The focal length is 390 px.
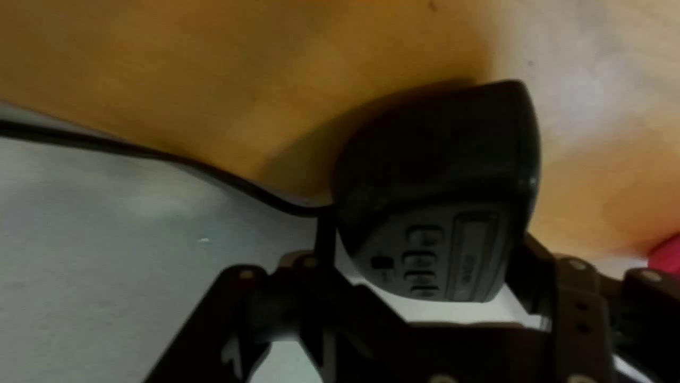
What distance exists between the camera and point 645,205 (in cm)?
20.7

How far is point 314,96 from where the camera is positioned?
12.3 centimetres

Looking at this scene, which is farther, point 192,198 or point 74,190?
point 192,198

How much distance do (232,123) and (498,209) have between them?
0.086 m

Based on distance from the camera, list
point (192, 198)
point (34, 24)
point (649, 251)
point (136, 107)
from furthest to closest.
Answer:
1. point (649, 251)
2. point (192, 198)
3. point (136, 107)
4. point (34, 24)

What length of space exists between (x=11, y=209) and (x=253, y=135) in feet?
0.240

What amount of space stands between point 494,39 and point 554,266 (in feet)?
0.234

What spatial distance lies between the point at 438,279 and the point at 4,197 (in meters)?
0.141

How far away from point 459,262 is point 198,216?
9.6 cm

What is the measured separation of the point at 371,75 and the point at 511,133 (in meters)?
0.044

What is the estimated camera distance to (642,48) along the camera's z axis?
0.410 ft

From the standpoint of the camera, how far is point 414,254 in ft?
0.431

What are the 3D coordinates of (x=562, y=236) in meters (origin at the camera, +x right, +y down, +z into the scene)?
(0.127, 0.025, 0.225)

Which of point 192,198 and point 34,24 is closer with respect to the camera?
point 34,24

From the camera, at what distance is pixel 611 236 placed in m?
0.233

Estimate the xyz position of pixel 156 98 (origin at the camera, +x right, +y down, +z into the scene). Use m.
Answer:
(-0.055, -0.028, 0.116)

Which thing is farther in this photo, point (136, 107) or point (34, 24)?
point (136, 107)

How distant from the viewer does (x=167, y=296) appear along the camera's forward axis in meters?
0.139

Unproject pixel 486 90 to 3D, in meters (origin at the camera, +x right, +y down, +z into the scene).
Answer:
(0.041, -0.030, 0.112)

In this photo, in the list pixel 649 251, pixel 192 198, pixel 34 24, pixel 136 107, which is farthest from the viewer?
pixel 649 251

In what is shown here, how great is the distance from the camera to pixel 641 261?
268mm

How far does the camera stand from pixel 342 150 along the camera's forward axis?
144 millimetres

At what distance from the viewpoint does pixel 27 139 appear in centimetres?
11.7
